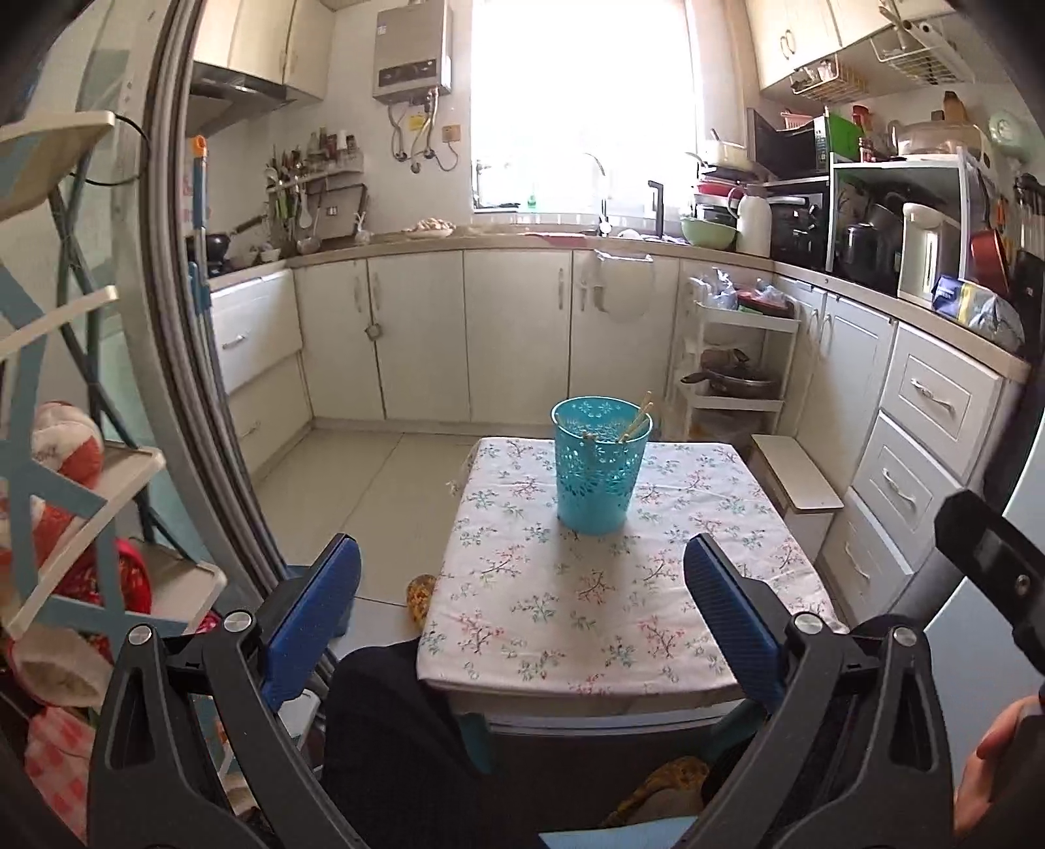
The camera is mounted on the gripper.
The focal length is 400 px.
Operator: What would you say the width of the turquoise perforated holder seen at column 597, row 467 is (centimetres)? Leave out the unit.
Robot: 11.4
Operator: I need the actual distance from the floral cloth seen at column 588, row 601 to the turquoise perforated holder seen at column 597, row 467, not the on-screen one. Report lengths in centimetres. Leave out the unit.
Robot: 16.4
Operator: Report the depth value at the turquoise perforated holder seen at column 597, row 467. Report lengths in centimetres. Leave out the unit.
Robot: 48.4
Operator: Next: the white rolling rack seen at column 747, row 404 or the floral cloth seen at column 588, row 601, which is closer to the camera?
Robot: floral cloth
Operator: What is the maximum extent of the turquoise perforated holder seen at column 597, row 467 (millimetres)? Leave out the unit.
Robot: 197
